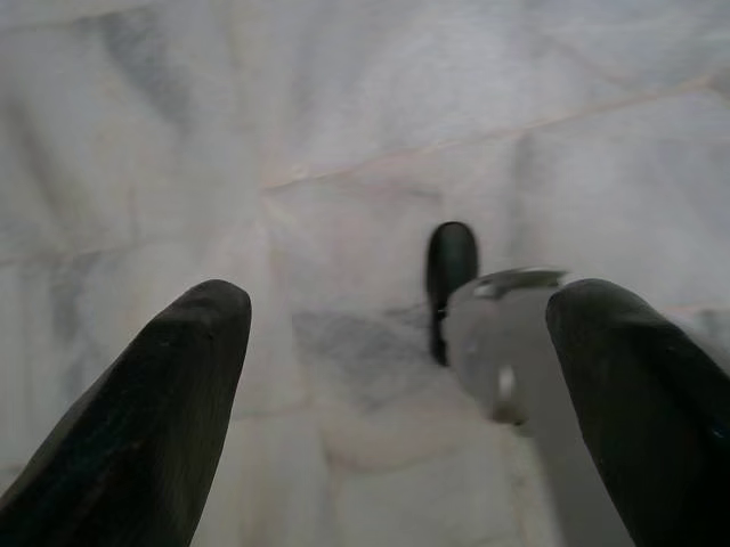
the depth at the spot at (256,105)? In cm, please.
I'd say 61.3 cm.
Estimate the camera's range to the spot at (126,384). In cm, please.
I'd say 6.1 cm.
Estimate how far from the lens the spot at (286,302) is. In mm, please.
629 mm, roughly.
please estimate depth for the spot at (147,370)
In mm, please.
63 mm, roughly.
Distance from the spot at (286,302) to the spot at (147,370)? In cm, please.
Just about 57.2 cm.
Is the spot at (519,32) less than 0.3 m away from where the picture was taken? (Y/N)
N
